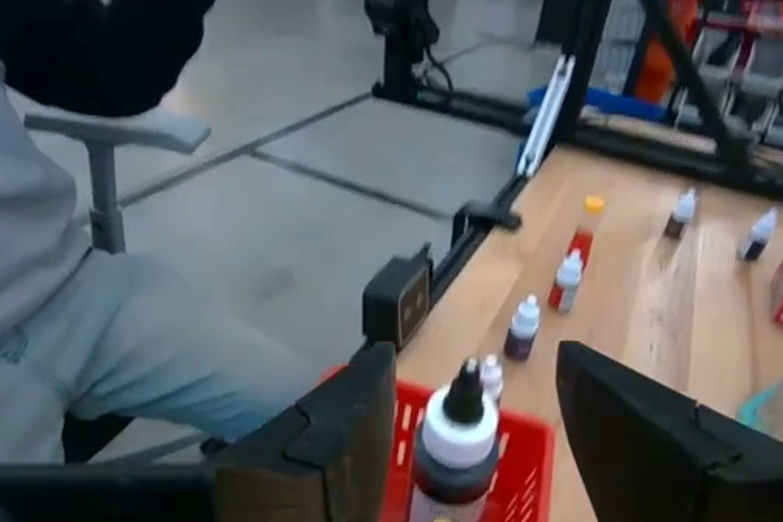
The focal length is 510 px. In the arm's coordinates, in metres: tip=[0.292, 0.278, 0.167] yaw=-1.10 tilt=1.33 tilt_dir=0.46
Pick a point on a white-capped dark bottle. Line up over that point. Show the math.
White-capped dark bottle: pixel (455, 444)
Spot straight below the gripper: below the image
Error right in the image: about 0.003 m
Error up in the image: about 0.035 m
Image right, in the arm's axes = (cos(yaw), sin(yaw)) = (cos(-1.10), sin(-1.10)) = (0.454, -0.891)
Image up, in the arm's axes = (-sin(yaw), cos(yaw)) = (0.891, 0.454)
Move = error right * image right + error up * image up = 0.003 * (0.454, -0.891) + 0.035 * (0.891, 0.454) = (0.033, 0.013) m
Goal = tip + move = (0.292, 0.278) + (0.033, 0.013) = (0.325, 0.291) m
Length of the move = sqrt(0.033^2 + 0.013^2) = 0.035 m
Lined up before the move (within 0.02 m)? 0.035 >= 0.02, so no
